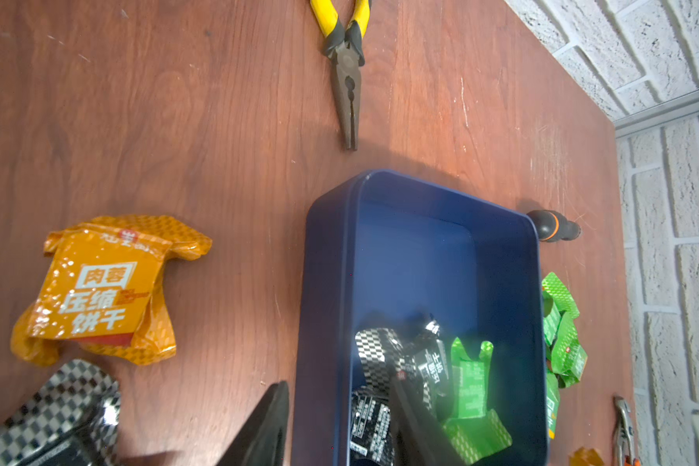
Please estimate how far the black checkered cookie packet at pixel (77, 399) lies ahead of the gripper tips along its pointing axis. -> Around 0.6cm forward.
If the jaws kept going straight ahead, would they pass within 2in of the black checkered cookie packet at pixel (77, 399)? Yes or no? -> No.
